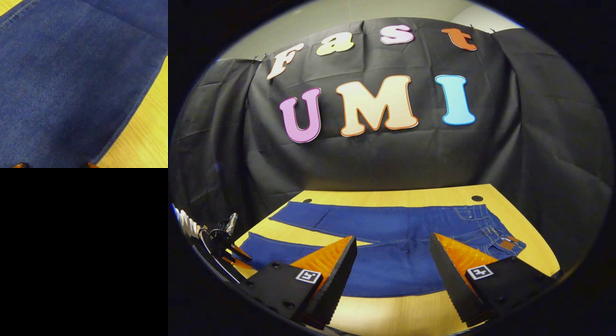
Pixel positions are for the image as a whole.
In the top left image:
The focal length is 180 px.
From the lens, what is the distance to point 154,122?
15.8cm

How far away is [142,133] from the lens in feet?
0.499

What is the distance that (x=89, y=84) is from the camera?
166 mm

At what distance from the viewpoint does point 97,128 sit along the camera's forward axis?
150 millimetres

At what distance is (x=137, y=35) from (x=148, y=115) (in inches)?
4.21

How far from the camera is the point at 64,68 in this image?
17.0 centimetres

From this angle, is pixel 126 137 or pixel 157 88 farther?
pixel 157 88

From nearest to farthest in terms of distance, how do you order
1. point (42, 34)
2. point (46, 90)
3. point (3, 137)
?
point (3, 137) → point (46, 90) → point (42, 34)

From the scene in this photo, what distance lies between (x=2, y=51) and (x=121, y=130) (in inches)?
5.89

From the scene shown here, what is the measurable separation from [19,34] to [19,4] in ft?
0.215

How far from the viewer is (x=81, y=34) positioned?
0.191 meters

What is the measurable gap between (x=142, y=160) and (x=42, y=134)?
0.308 ft

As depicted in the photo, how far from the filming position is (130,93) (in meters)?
0.167

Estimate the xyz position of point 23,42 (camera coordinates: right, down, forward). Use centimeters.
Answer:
(-6.3, -5.2, 18.0)

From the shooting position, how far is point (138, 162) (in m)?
0.141

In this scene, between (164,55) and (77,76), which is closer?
(77,76)

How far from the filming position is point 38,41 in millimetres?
182

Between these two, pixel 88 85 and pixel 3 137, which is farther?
pixel 88 85

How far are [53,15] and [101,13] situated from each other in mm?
61

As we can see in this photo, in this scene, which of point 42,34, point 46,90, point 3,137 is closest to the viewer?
point 3,137

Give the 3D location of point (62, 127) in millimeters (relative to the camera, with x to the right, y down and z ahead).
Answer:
(-18, 42, 147)

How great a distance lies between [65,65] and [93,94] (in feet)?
0.137

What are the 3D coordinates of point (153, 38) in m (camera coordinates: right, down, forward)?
(0.087, -0.065, 0.203)
